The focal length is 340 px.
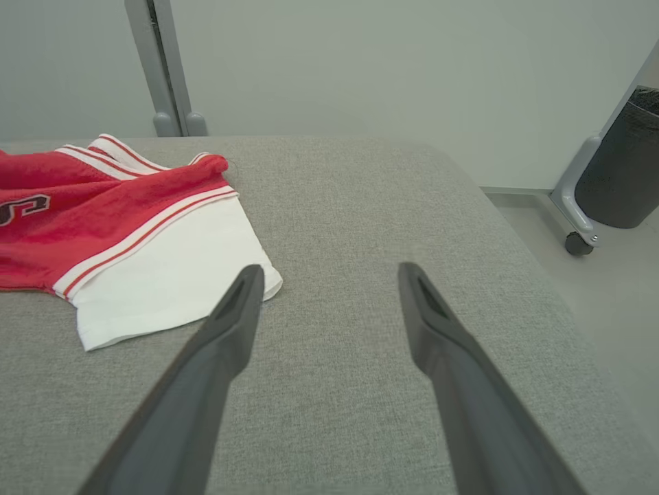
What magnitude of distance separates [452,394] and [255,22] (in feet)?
2.44

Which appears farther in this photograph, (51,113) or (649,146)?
(649,146)

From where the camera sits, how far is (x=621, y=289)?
2.783ft

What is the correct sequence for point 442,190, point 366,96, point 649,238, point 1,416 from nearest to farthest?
point 1,416, point 442,190, point 366,96, point 649,238

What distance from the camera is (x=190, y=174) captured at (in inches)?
12.19

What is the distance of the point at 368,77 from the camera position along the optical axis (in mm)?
721

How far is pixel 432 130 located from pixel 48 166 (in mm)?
762

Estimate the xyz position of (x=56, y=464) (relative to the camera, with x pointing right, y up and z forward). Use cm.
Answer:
(-14.9, -11.9, 17.2)

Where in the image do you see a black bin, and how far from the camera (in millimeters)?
[655, 166], 846 millimeters

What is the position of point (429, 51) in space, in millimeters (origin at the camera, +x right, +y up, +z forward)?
(206, 402, 694)

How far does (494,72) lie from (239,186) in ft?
2.20

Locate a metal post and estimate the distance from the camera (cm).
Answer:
(158, 70), 66.9 cm

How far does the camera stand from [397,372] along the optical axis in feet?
0.75

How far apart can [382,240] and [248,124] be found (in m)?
0.58

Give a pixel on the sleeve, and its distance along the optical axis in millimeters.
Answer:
(168, 275), 253 millimeters

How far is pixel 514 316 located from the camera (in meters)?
0.28

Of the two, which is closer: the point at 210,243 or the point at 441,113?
the point at 210,243

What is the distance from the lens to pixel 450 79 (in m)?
0.74

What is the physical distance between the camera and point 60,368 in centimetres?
20.2

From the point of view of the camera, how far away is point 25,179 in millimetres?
260
